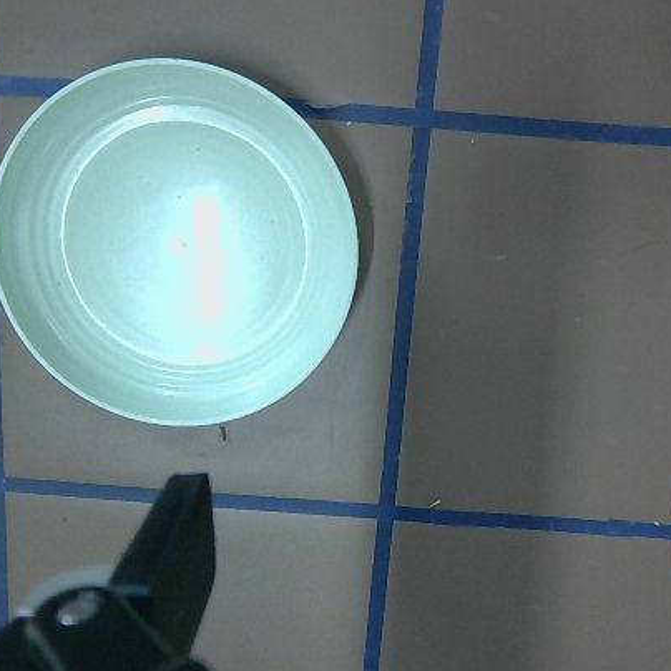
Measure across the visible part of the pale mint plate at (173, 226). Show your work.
Actual size ~ 19.8 cm
Edge pixels: (172, 60), (172, 424)
Size in pixels = 424 - 60 = 364 px
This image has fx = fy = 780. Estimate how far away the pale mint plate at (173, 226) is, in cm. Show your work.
Distance from the camera = focal length * actual size / size in pixels = 780 * 19.8 / 364 = 42.4 cm
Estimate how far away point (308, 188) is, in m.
0.42
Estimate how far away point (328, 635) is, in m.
0.50
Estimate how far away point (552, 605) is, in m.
0.49
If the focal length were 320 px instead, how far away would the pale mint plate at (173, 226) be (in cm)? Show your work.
Distance from the camera = focal length * actual size / size in pixels = 320 * 19.8 / 364 = 17.4 cm
